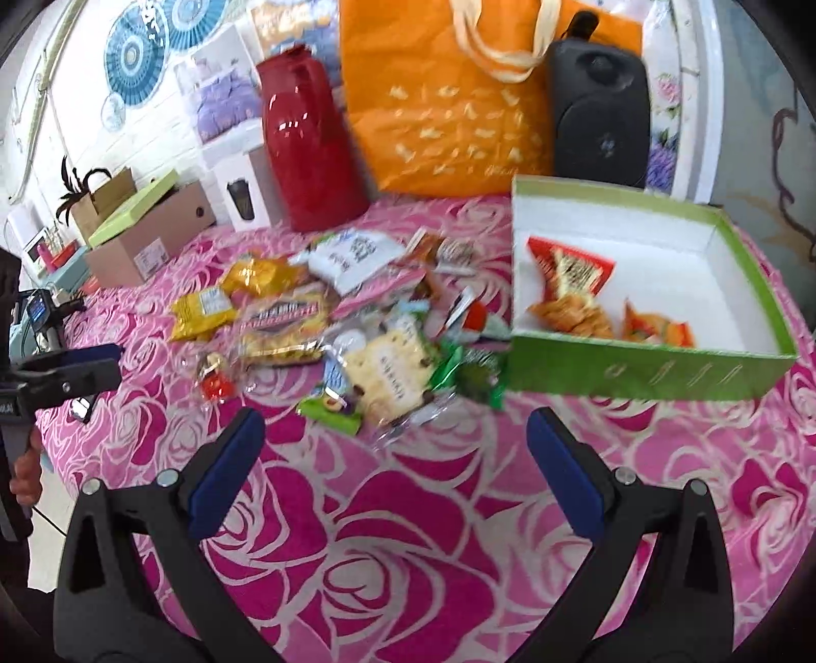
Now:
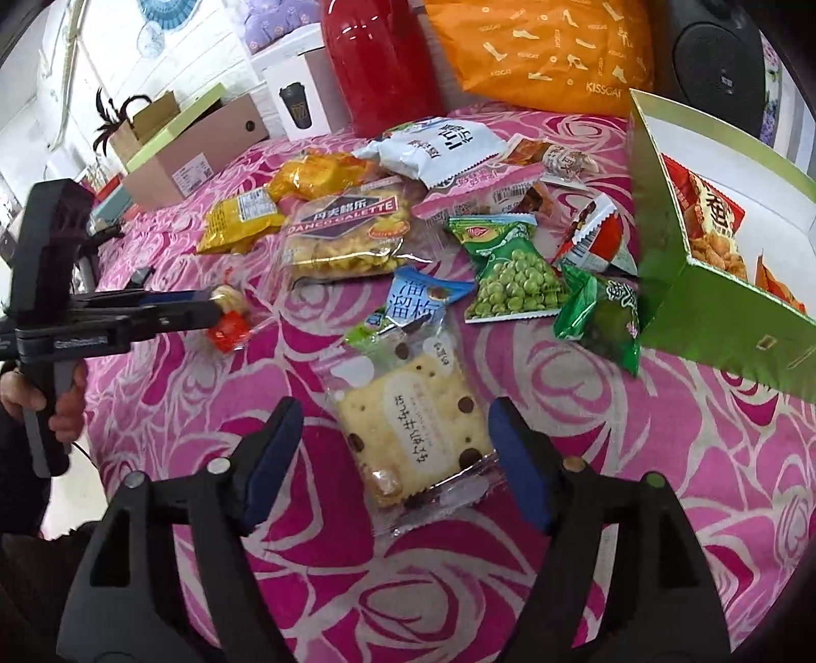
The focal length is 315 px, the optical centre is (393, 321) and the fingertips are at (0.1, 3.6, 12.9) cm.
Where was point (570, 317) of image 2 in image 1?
[440, 378]
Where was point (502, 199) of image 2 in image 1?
[396, 298]
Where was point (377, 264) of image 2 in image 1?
[307, 354]
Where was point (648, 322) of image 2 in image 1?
[506, 373]
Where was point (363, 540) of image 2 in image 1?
[319, 534]
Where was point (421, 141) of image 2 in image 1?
[337, 254]
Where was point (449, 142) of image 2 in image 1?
[358, 254]
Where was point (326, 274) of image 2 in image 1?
[271, 362]
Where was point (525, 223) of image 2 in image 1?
[415, 312]
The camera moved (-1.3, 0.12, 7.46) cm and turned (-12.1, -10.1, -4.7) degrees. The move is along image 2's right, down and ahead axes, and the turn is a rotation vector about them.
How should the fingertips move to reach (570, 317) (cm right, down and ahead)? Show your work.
Same point in image 1: (440, 378)
Lens distortion: too large to triangulate
Depth by eye: about 12.0 cm
Right of the camera: about 7.6 cm
Down from the camera: about -0.2 cm
From the fingertips = (right, down, depth) - fingertips = (7.6, -0.2, 12.0) - (0.1, 3.6, 12.9) = (7.5, -3.8, -0.9) cm
If I closed now, would that point be between the fingertips? no
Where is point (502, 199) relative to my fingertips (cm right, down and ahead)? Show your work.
Same point in image 1: (396, 298)
Lens distortion: too large to triangulate
Depth by eye: about 16.3 cm
Right of the camera: about 6.2 cm
Down from the camera: about -7.0 cm
From the fingertips = (right, down, depth) - fingertips = (6.2, -7.0, 16.3) - (0.1, 3.6, 12.9) = (6.1, -10.6, 3.4) cm
If I closed now, would that point be between the fingertips? no
